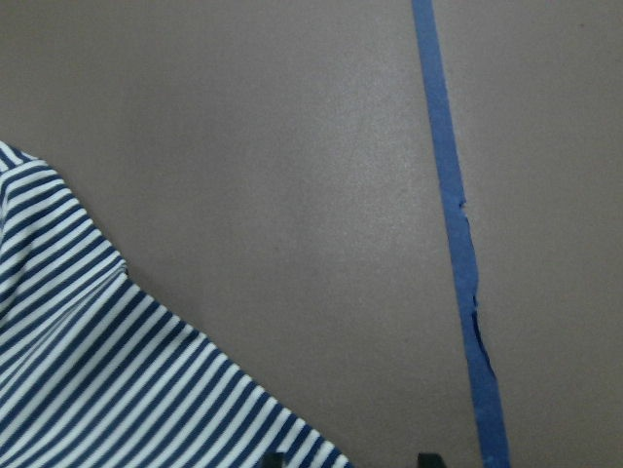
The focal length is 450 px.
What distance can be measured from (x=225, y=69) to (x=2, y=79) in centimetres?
11.1

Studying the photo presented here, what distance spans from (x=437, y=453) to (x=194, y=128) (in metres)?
0.17

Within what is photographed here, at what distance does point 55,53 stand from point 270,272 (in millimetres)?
159

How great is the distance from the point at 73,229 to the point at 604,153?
232 millimetres

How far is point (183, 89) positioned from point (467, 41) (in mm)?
140

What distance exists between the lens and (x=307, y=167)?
0.20m

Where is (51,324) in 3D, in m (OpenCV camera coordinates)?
(-0.104, 0.036, 0.178)

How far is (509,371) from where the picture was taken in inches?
6.63

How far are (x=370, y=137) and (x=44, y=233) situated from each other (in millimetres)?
146

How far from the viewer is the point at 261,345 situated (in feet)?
0.57

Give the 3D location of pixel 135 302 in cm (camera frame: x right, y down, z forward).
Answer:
(-6.7, 2.6, 17.0)

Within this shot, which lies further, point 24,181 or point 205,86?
point 205,86

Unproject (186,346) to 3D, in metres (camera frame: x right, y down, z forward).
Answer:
(-0.049, 0.044, 0.174)

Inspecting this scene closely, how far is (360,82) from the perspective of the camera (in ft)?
0.70

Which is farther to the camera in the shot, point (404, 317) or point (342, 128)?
point (342, 128)

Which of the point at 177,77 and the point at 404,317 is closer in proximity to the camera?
the point at 404,317

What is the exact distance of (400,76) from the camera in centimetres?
21.4

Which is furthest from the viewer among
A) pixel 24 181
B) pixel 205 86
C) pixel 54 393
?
pixel 205 86

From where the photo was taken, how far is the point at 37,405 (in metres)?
0.16

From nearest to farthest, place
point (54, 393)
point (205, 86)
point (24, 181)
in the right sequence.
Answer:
point (54, 393)
point (24, 181)
point (205, 86)

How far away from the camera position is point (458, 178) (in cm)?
19.5

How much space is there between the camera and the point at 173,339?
17.4 centimetres

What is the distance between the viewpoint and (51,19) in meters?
0.23
